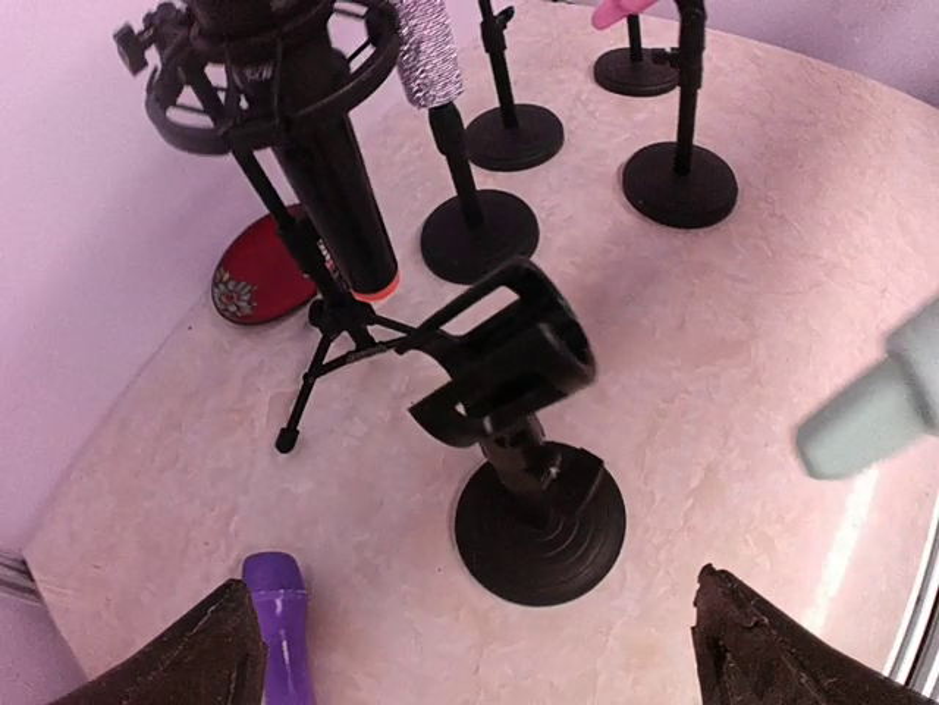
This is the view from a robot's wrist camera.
(1) Pushing it toward the image centre, which direction does the round-based stand at (699, 199) go: left or right?
Solution: left
(2) Which way should the gripper drift, right or left, to bump into the round-based stand at (699, 199)?
Solution: right
